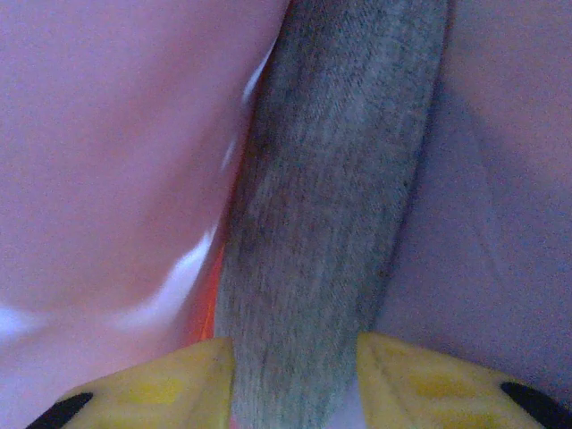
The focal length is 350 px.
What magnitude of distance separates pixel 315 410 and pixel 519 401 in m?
0.059

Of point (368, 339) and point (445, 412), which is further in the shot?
point (368, 339)

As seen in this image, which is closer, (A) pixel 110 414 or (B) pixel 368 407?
(A) pixel 110 414

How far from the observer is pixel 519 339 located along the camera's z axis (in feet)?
0.212

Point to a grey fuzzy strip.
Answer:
(331, 179)

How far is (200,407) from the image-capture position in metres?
0.063

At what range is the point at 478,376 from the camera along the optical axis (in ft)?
0.217

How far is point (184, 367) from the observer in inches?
2.89

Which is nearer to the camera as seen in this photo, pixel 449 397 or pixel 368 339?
pixel 449 397

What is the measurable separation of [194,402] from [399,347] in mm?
46

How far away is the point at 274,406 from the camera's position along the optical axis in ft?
0.345

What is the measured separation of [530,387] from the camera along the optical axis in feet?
0.205

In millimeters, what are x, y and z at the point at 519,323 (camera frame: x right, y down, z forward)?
(43, 20, 65)

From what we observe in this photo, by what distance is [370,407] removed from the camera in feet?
0.261

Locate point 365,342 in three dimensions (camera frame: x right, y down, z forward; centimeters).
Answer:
(1.9, 3.1, 8.4)

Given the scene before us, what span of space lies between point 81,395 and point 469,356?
0.076 metres

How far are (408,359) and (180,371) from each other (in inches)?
1.89

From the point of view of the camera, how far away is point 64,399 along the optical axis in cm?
6.3
